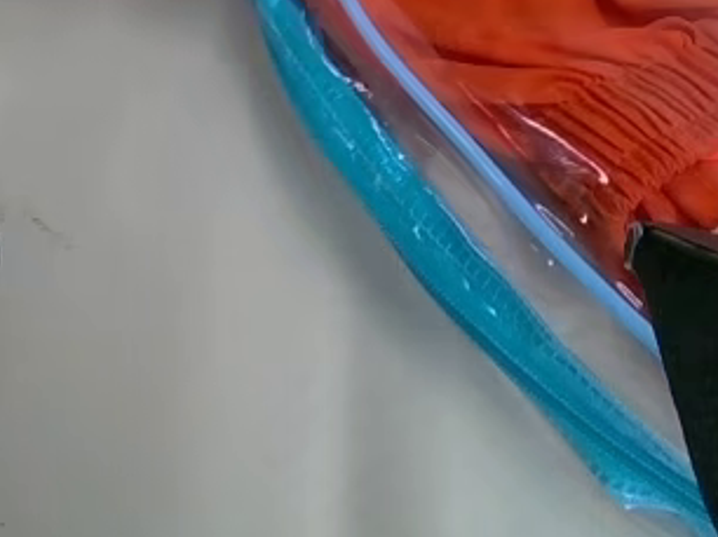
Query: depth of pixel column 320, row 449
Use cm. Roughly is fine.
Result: 20 cm.
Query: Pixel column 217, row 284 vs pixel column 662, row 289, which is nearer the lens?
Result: Pixel column 662, row 289.
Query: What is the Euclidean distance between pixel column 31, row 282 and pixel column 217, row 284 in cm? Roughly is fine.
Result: 4 cm.
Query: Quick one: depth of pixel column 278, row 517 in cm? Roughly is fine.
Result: 19 cm.
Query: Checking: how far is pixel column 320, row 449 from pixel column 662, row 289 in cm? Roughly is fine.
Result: 11 cm.
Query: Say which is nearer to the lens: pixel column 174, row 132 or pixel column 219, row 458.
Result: Pixel column 219, row 458.
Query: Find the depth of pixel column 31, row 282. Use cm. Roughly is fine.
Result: 21 cm.
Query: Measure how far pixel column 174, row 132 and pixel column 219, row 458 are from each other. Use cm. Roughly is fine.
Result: 8 cm.
